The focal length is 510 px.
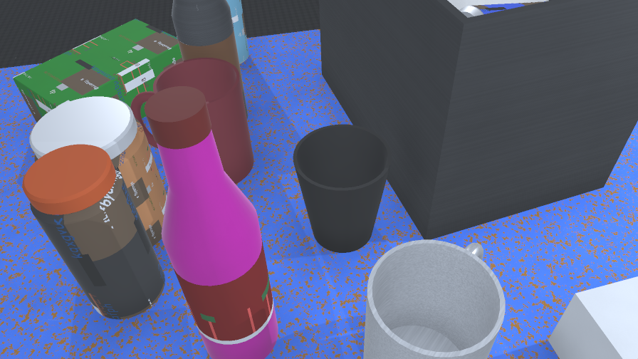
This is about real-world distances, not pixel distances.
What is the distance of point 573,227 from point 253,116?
370 millimetres

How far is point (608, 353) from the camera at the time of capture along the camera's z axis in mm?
333

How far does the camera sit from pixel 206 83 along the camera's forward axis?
0.533 meters

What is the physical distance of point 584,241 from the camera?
46.9 cm

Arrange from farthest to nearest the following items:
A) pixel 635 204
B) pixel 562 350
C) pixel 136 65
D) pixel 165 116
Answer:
pixel 136 65 > pixel 635 204 > pixel 562 350 > pixel 165 116

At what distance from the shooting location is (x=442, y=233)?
477 millimetres

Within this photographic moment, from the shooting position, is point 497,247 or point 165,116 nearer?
point 165,116

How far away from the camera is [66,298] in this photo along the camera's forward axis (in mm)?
446

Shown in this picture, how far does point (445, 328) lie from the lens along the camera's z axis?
39.7 centimetres

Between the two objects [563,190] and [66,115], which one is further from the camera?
[563,190]

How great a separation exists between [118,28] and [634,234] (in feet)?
2.067

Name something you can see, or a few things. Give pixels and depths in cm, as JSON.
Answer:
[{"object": "bottle", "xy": [211, 232], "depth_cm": 29.0}, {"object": "cup", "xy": [342, 167], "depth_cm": 47.7}, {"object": "jar", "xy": [95, 229], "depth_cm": 34.8}, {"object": "mug", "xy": [432, 303], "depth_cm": 38.4}]

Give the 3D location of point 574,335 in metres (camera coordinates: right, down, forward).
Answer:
(0.184, 0.112, 0.366)

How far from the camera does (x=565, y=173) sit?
476mm

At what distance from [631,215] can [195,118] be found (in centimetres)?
43.8

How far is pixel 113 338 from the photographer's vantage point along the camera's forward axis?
0.417 meters

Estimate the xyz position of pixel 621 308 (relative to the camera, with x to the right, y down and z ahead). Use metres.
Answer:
(0.205, 0.088, 0.345)

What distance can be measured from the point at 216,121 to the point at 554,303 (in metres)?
0.336
